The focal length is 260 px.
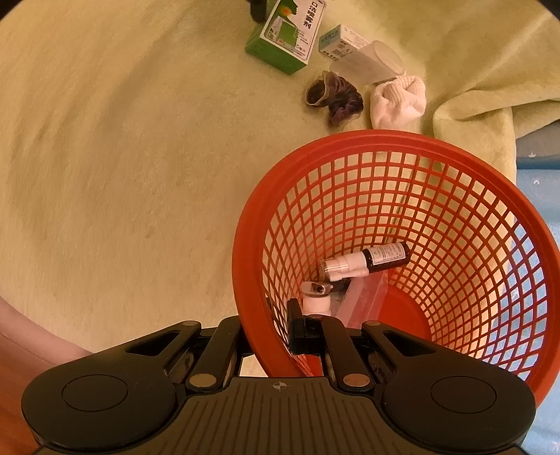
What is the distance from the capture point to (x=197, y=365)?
2.38 inches

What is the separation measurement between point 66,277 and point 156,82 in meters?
0.16

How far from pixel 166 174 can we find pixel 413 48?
38.9cm

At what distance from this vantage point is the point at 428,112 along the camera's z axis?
1.007 ft

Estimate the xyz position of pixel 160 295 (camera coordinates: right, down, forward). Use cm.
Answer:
(-8.6, 4.0, 17.8)

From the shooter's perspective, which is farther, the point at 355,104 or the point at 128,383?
the point at 355,104

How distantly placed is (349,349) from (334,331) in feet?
0.04

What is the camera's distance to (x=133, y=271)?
16.7 cm

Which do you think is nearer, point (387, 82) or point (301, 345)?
point (301, 345)

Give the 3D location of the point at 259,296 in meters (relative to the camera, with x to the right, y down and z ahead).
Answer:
(-0.005, 0.019, 0.086)

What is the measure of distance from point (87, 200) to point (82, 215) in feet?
0.04

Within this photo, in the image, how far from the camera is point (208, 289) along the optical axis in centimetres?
19.6

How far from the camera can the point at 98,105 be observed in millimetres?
137

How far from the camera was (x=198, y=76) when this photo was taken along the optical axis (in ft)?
0.55

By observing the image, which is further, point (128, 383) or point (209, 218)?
point (209, 218)

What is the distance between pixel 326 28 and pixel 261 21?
88 mm

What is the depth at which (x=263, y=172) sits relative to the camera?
206mm

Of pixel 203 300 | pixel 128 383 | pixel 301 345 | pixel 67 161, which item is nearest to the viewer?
pixel 128 383

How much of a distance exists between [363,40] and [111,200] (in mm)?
268

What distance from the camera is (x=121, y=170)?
6.06 inches

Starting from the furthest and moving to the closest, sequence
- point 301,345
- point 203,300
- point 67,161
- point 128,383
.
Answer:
point 203,300 → point 67,161 → point 301,345 → point 128,383

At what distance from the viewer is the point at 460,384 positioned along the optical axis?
0.151ft

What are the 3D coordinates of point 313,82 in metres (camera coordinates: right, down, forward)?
(0.035, -0.149, 0.213)
